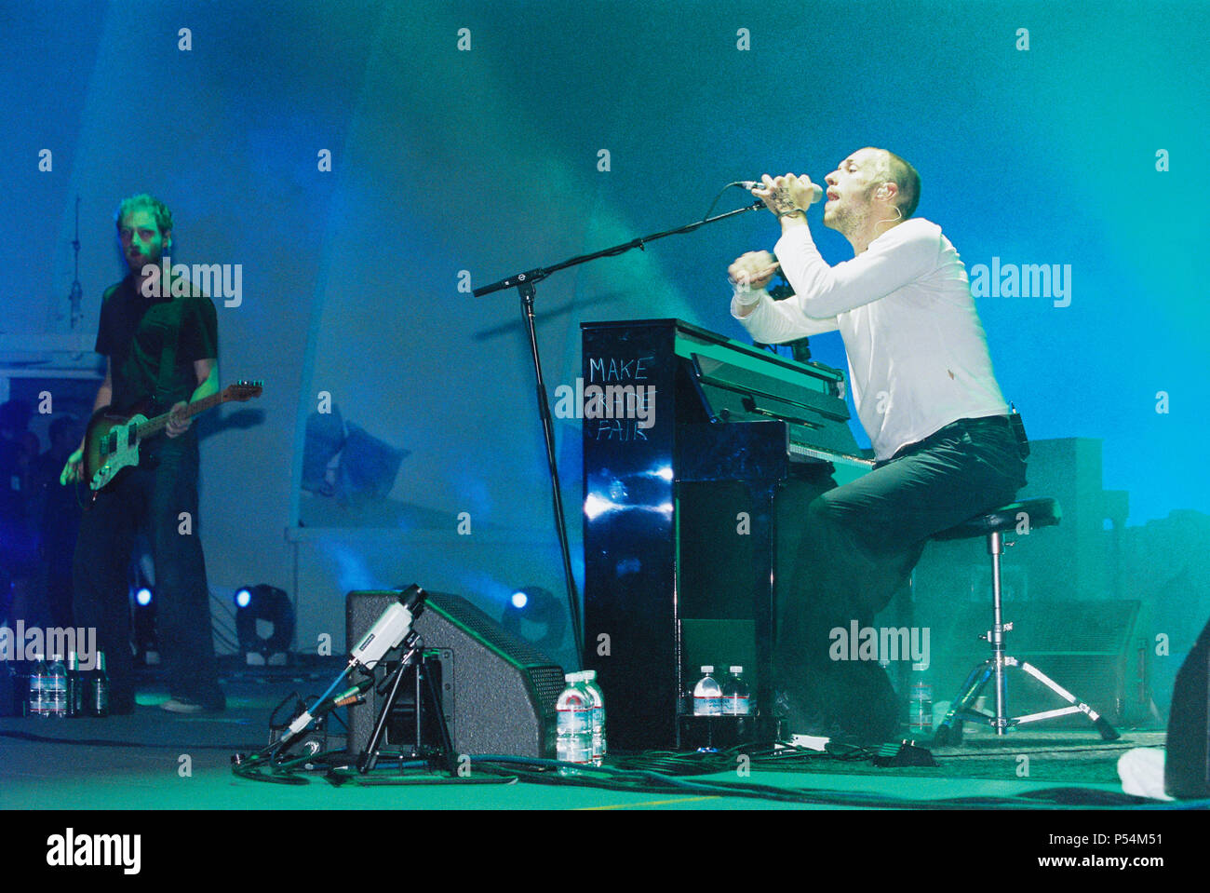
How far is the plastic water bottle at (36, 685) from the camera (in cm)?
488.7
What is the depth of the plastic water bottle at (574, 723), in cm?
329.7
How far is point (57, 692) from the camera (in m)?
4.852
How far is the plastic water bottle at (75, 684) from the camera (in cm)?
481.2
